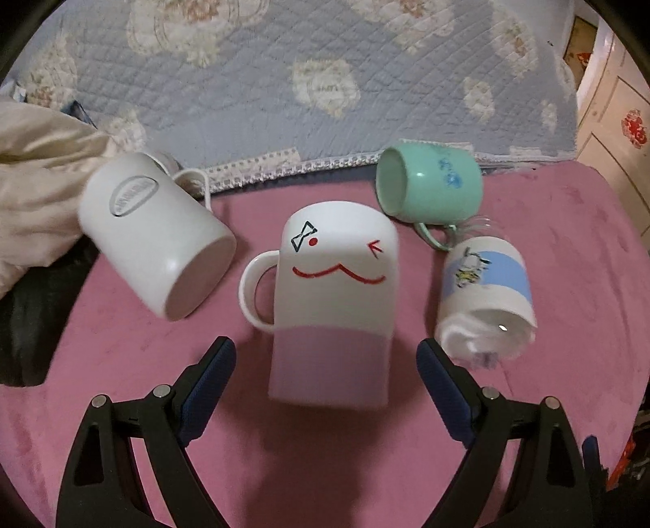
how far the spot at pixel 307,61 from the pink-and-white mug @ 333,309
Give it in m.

0.315

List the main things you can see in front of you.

Three mugs, a clear plastic bottle, pink cloth, quilted floral cover, cream fabric, gripper fingers

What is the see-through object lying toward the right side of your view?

A plastic bottle with a blue-and-white label

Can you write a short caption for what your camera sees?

A gripper reaches toward a group of drinkware on a pink cloth.

